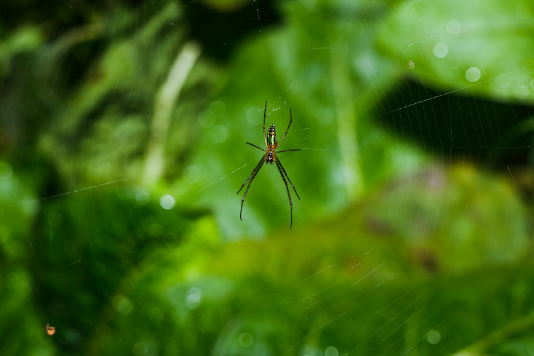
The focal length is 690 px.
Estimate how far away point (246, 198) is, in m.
0.164
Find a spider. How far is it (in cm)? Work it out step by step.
Position in the image: (271, 159)
Edges: (266, 102), (289, 227)
Span in the image = √((289 - 266)² + (227 - 102)²) = 127 px
True span ≈ 3.1 cm
Depth = focal length × true span / span in the image = 690 × 3.1 / 127 = 16.8 cm
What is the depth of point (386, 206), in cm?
15.1
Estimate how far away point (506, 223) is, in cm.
14.6
